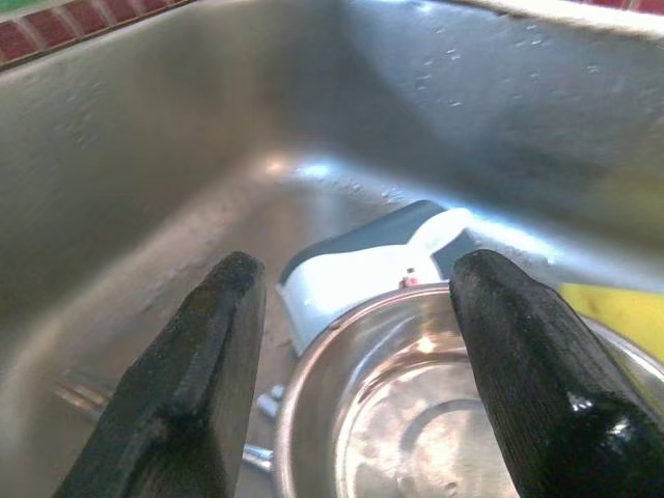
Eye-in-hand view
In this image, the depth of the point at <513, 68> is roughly 0.222 metres.
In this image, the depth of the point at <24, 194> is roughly 0.207 metres.
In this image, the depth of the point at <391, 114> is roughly 0.279 metres.
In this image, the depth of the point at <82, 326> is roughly 0.249 metres.
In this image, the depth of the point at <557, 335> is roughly 0.064 metres.
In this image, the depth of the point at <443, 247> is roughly 0.200 metres.
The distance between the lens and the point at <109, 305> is 0.255 metres.
